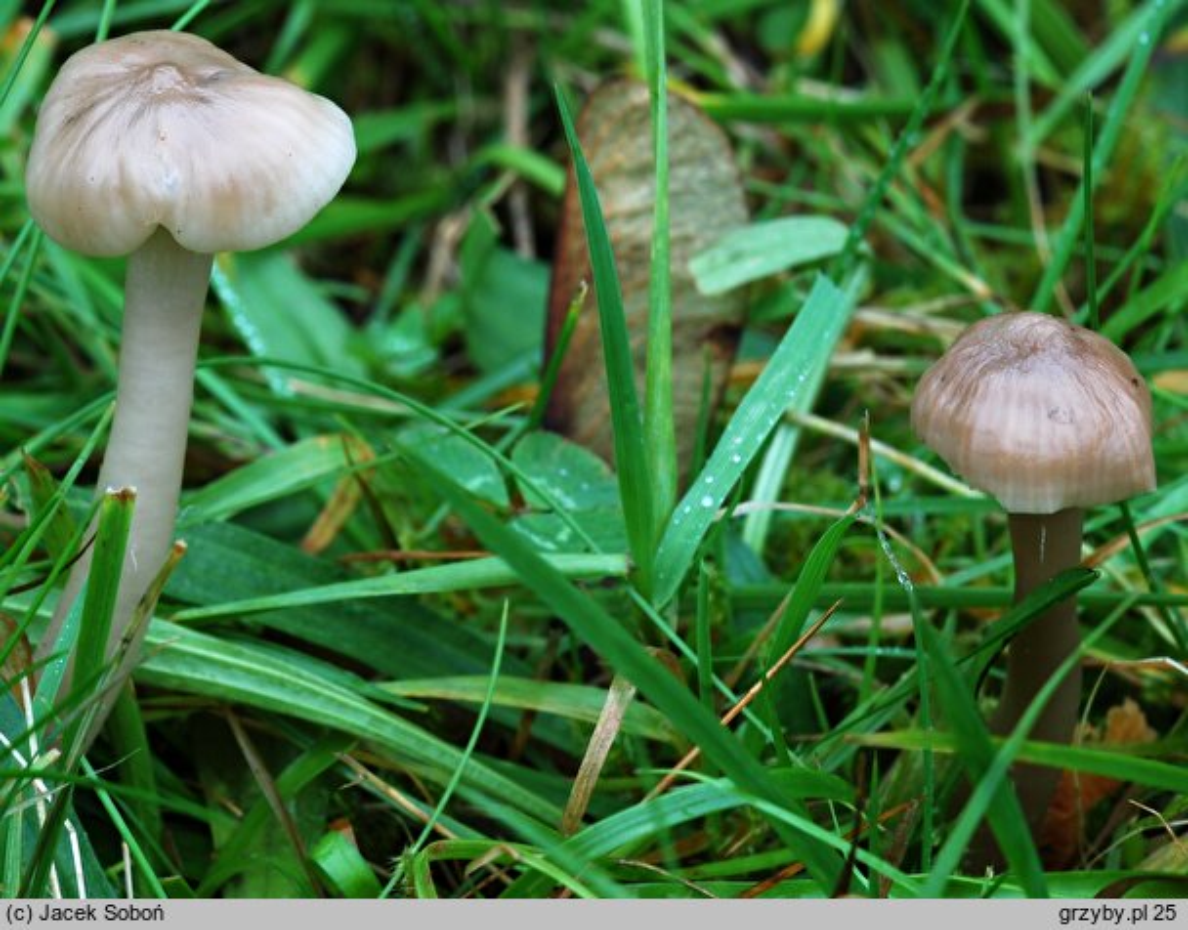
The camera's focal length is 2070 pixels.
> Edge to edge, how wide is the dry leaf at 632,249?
Just about 1 inch.
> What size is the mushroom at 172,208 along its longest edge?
Somewhere around 2 inches.
